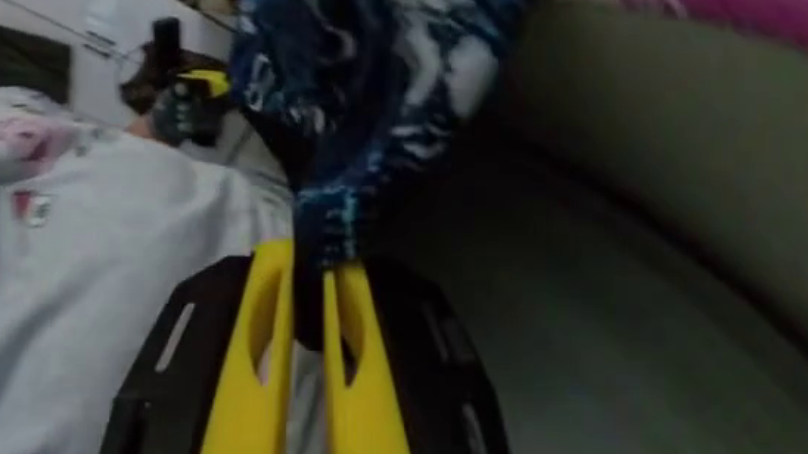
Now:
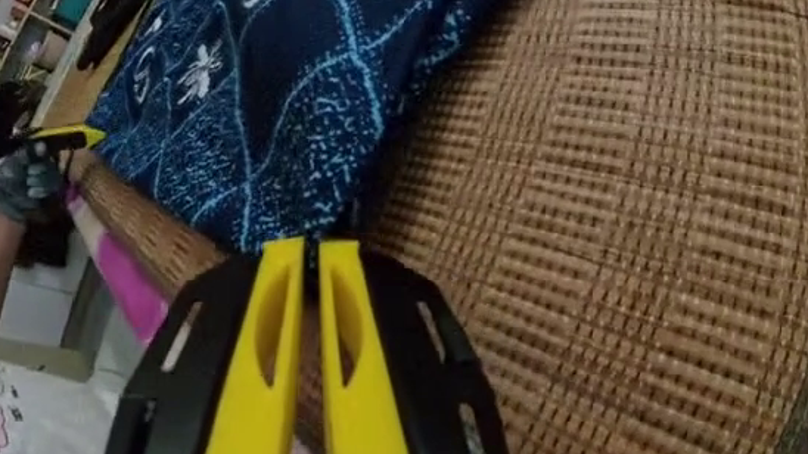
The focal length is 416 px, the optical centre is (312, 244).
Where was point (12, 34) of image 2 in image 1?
out of view
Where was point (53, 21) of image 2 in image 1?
out of view
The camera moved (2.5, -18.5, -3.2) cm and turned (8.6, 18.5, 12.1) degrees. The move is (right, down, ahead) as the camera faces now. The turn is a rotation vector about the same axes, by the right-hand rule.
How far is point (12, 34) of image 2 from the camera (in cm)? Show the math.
Same point in image 1: out of view, so can't triangulate
Estimated depth ≈ 210.3 cm
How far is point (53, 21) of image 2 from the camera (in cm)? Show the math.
Same point in image 1: out of view, so can't triangulate
Estimated depth ≈ 228.9 cm
